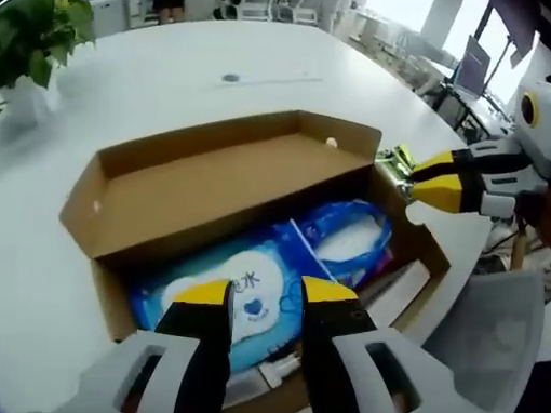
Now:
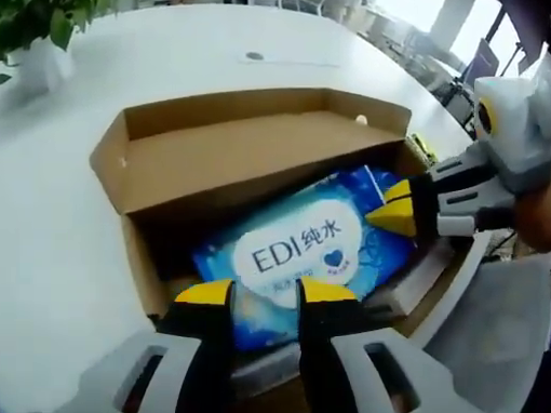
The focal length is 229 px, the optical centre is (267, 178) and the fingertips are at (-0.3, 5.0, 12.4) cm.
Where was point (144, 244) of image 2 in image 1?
[114, 282]
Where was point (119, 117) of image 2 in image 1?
[92, 161]
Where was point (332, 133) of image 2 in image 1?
[300, 160]
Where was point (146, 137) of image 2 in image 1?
[122, 176]
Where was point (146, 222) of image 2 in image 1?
[113, 263]
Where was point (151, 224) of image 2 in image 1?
[119, 265]
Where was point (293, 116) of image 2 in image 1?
[264, 142]
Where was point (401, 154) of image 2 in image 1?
[371, 178]
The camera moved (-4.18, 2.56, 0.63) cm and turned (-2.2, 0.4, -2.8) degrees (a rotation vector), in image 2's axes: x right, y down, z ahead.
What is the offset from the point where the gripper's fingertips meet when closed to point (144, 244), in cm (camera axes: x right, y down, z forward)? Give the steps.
Match in image 1: (114, 282)
Lens distortion: too large to triangulate
Depth ≈ 13.3 cm
Right of the camera ≈ -8.3 cm
Down from the camera ≈ 4.5 cm
From the fingertips = (right, down, depth) − fingertips = (-8.3, 4.5, 13.3) − (-0.3, 5.0, 12.4) = (-8.0, -0.5, 0.9) cm
Between the fingers? no
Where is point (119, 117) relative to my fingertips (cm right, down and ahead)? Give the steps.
Match in image 1: (92, 161)
Lens distortion: too large to triangulate
Depth ≈ 18.9 cm
Right of the camera ≈ -14.9 cm
Down from the camera ≈ -6.1 cm
From the fingertips = (right, down, depth) − fingertips = (-14.9, -6.1, 18.9) − (-0.3, 5.0, 12.4) = (-14.6, -11.1, 6.5) cm
Between the fingers? no
